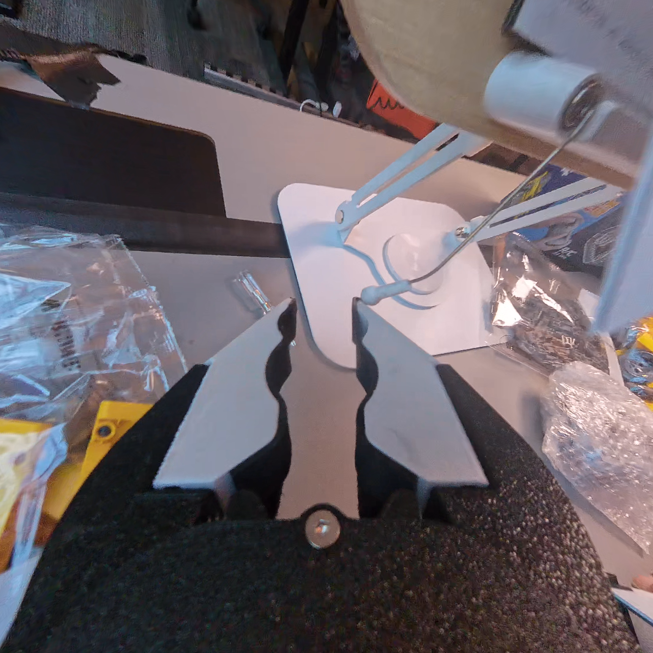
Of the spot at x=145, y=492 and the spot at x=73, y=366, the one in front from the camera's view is the spot at x=145, y=492.
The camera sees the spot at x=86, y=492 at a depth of 61mm.
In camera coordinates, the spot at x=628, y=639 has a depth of 42mm.
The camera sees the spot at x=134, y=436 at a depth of 72mm.
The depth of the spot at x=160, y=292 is 186mm.
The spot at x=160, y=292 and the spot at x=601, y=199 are 298mm apart.
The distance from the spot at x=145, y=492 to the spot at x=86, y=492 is 12mm.
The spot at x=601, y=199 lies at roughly 212mm from the camera.
